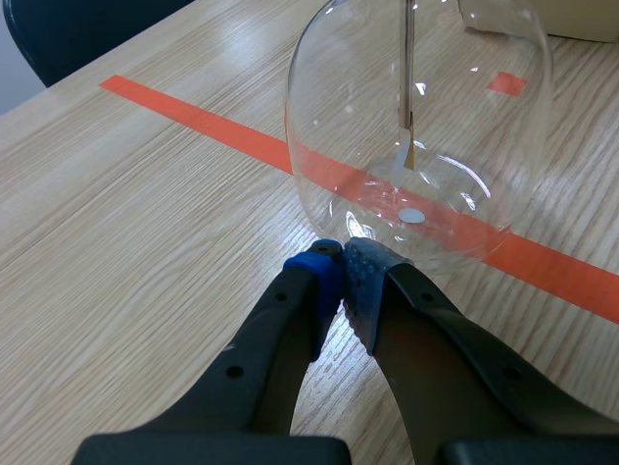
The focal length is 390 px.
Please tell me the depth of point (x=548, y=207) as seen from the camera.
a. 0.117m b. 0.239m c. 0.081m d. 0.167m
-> d
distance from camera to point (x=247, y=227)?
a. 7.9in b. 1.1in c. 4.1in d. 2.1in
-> a
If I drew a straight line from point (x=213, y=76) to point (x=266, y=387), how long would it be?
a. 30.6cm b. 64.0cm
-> a
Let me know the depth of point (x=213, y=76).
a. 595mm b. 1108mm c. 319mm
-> c
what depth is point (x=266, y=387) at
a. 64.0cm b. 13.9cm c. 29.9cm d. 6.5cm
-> d
